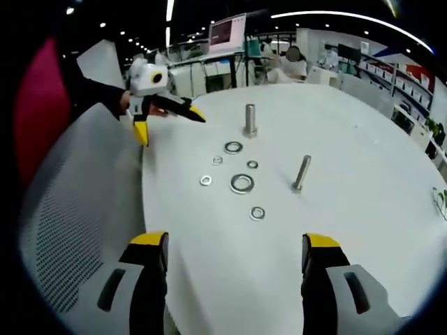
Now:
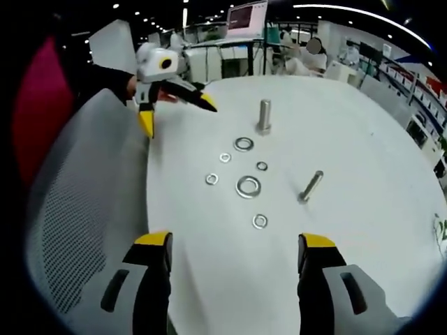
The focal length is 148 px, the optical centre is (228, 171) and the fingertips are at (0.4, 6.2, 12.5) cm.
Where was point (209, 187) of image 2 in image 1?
[204, 188]
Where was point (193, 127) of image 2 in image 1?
[184, 137]
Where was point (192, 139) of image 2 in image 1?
[184, 147]
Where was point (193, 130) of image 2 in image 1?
[184, 139]
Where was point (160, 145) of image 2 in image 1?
[154, 156]
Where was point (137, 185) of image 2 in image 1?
[133, 196]
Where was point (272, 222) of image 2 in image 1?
[268, 214]
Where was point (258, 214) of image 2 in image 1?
[254, 207]
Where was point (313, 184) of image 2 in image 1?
[303, 170]
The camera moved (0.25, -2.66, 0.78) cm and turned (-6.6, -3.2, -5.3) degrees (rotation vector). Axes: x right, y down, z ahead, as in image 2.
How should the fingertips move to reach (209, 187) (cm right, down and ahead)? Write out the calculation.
Match in image 1: (204, 188)
Lens distortion: small
Without the rotation = (204, 188) rotated by (6.6, 3.2, 5.3) degrees = (212, 169)
Disparity in y = 169 - 187 = -18 px
Pixels from centre = 169 - 171 = -2 px
Depth = (focal length * move down - pixels from centre * move ahead) / disparity = (148 * (-2.66) - (-2) * 0.78) / (-18) = (-393.68 - (-1.56)) / (-18) = -392.12 / (-18) = 21.8 cm
Right of the camera: about -2.7 cm
Down from the camera: about 2.5 cm
From the fingertips = (right, down, depth) - fingertips = (-2.7, 2.5, 21.8) - (0.4, 6.2, 12.5) = (-3.1, -3.7, 9.3) cm
If I closed now, would that point be between the fingertips? no
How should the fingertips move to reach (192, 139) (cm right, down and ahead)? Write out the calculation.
Match in image 1: (184, 147)
Lens distortion: small
Without the rotation = (184, 147) rotated by (6.6, 3.2, 5.3) degrees = (195, 126)
Disparity in y = 126 - 139 = -13 px
Pixels from centre = 126 - 171 = -45 px
Depth = (focal length * move down - pixels from centre * move ahead) / disparity = (148 * (-2.66) - (-45) * 0.78) / (-13) = (-393.68 - (-35.1)) / (-13) = -358.58 / (-13) = 27.6 cm
Right of the camera: about -6.9 cm
Down from the camera: about -6.1 cm
From the fingertips = (right, down, depth) - fingertips = (-6.9, -6.1, 27.6) - (0.4, 6.2, 12.5) = (-7.3, -12.3, 15.1) cm
If I closed now, would that point be between the fingertips? no
